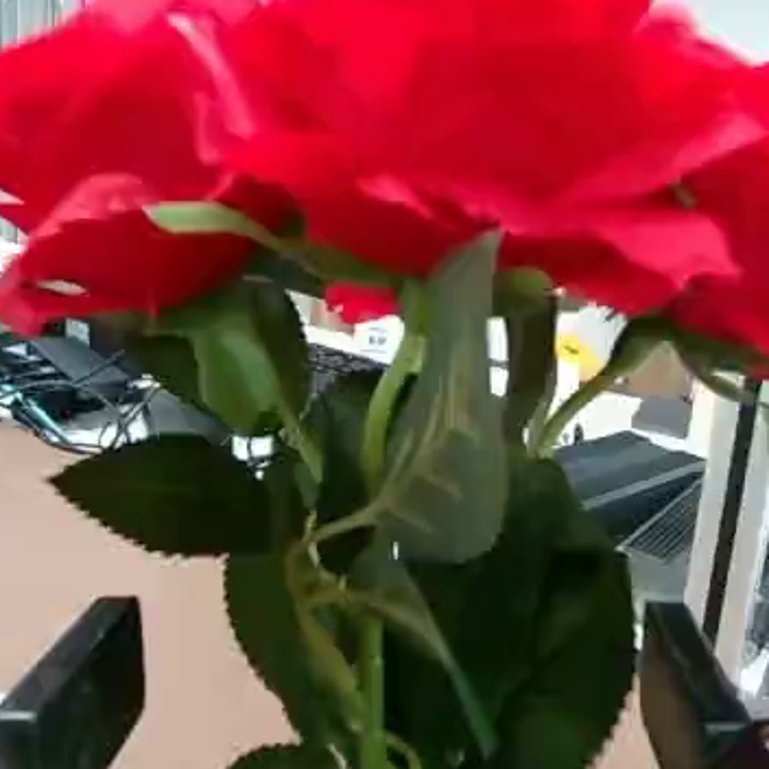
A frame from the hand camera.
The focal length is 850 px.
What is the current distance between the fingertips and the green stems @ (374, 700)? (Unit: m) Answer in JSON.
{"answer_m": 0.023}
